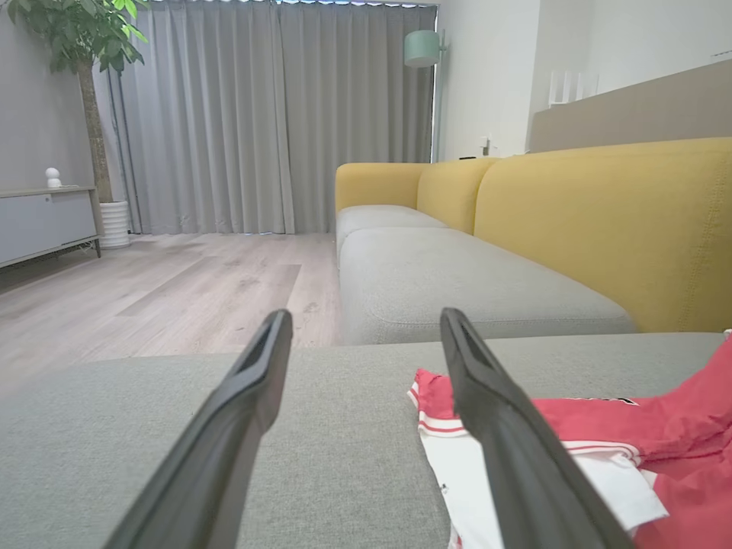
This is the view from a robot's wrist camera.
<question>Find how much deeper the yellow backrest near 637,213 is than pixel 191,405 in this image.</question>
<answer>Approx. 17.1 inches.</answer>
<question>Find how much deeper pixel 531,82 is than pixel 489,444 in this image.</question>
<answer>Approx. 68.4 inches.</answer>
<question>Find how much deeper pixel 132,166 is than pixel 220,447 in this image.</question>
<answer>Approx. 133.8 inches.</answer>
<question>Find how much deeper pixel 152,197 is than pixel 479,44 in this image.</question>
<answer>Approx. 42.1 inches.</answer>
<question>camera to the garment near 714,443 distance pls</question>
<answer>Approx. 10.5 inches.</answer>
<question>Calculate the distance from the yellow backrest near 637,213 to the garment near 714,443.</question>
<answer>Approx. 25.7 inches.</answer>
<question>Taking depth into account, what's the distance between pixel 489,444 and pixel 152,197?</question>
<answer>Approx. 161.5 inches.</answer>
